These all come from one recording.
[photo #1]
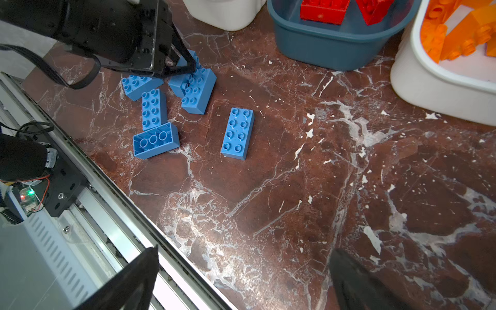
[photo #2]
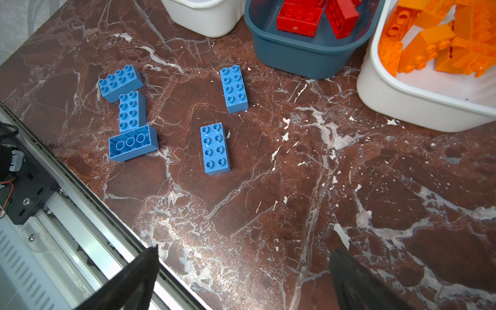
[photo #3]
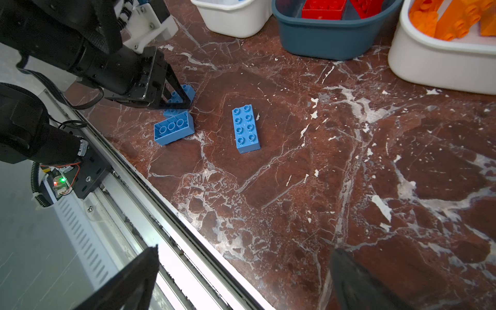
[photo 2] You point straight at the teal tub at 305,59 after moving 8.7 cm right and 9.0 cm up.
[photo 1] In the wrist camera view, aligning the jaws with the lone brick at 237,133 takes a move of 0.2 cm left and 0.6 cm up.
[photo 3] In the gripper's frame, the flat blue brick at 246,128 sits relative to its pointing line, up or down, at 0.6 cm up.
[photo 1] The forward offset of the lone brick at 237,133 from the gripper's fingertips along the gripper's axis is 16.3 cm.
